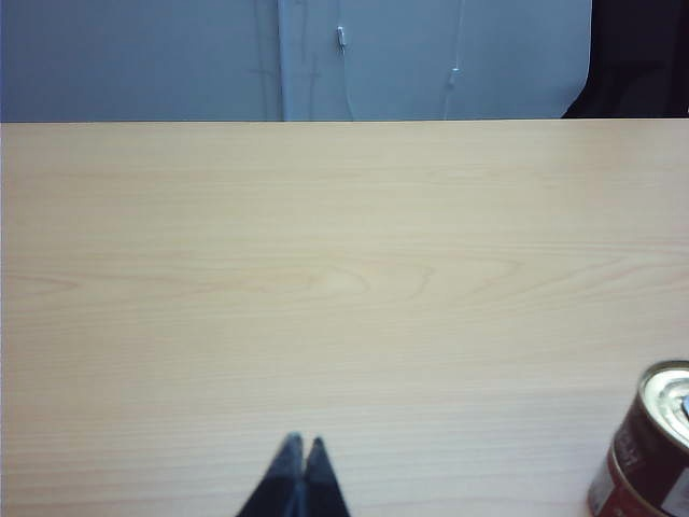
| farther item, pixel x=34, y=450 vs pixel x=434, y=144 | Pixel x=434, y=144 |
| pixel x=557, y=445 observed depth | 258 mm |
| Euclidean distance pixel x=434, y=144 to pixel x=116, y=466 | 512 mm |
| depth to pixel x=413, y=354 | 312 mm |
